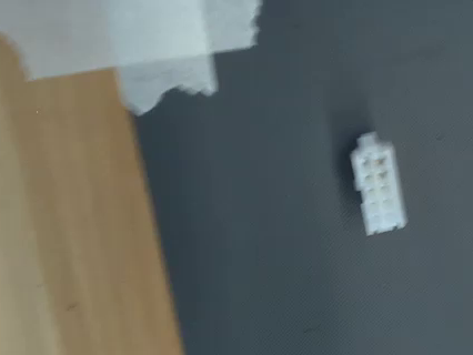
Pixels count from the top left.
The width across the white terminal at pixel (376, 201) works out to 14 mm.
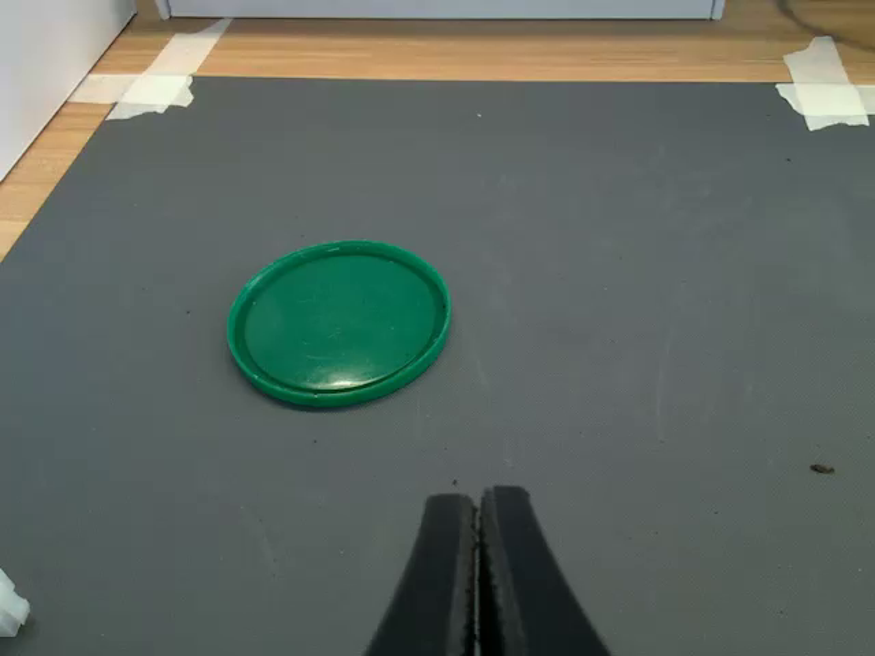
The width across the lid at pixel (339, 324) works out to 86 mm.
